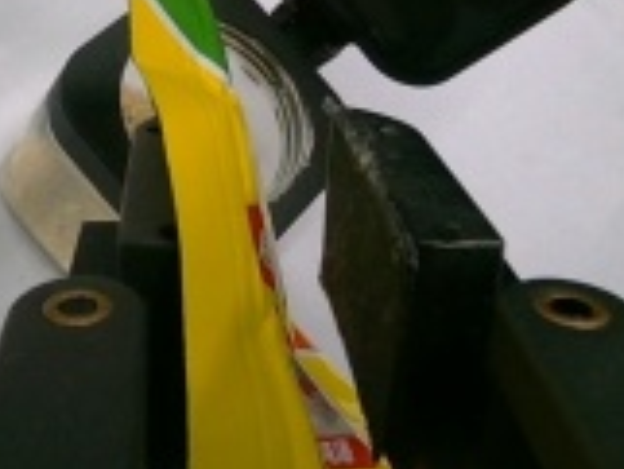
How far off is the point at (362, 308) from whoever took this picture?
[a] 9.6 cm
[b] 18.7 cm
a

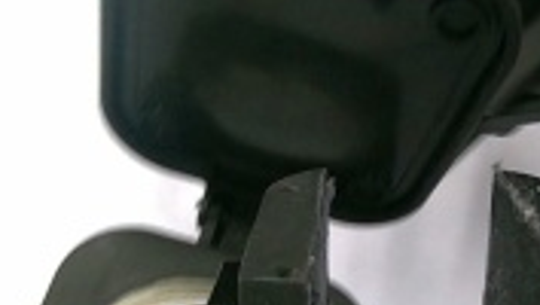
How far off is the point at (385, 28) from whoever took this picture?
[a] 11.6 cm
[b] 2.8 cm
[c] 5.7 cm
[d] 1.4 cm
a

